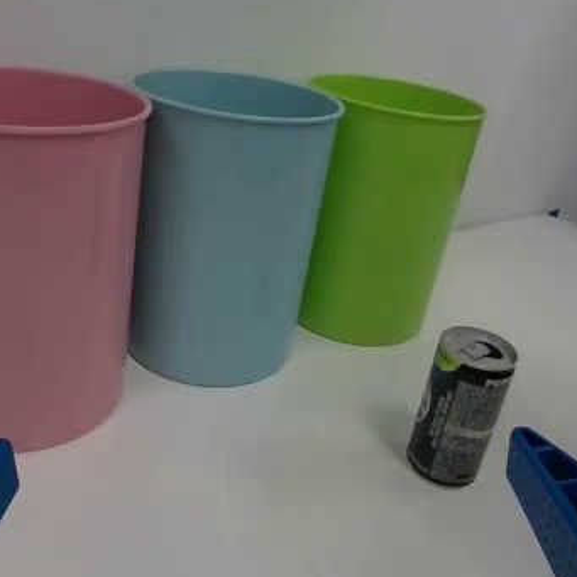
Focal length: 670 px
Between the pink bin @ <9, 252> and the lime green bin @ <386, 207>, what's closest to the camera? pink bin
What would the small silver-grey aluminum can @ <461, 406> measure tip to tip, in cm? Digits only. 11.2
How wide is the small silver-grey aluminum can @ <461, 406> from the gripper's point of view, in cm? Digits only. 4.8
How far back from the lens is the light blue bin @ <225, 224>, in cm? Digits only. 46.6
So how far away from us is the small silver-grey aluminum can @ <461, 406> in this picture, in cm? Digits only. 42.9
